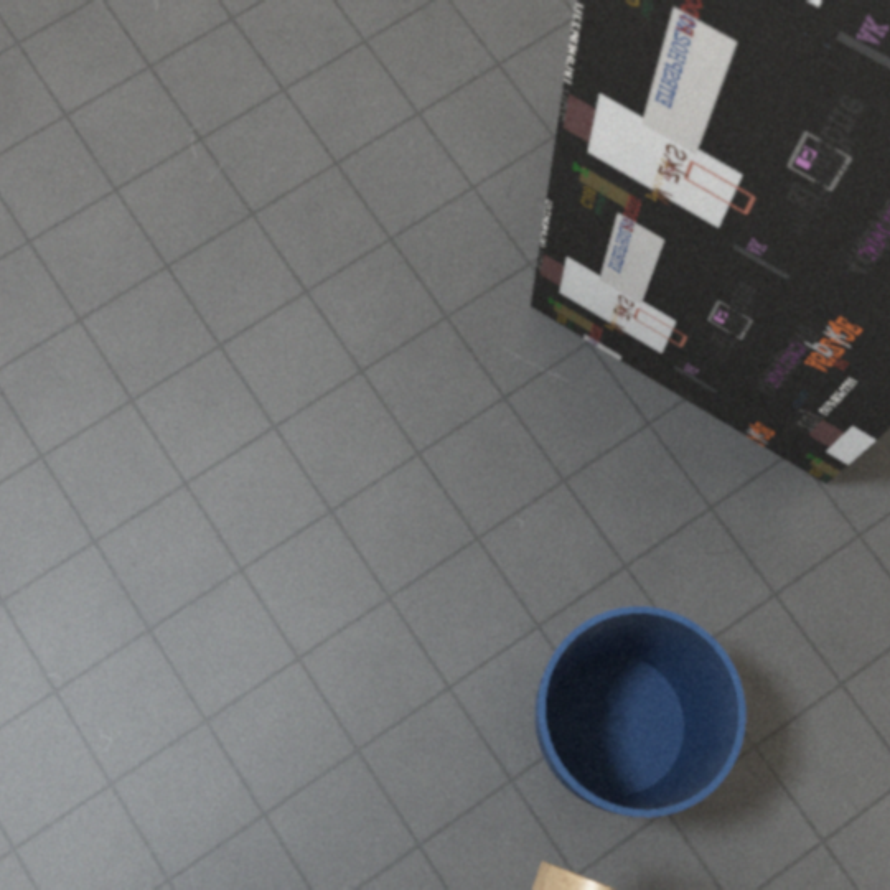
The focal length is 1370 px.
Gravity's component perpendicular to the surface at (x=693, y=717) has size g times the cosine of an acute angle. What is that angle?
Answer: 83°
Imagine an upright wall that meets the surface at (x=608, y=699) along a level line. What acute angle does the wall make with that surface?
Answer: 90°
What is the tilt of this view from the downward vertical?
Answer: 15°
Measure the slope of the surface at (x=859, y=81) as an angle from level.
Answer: 90°
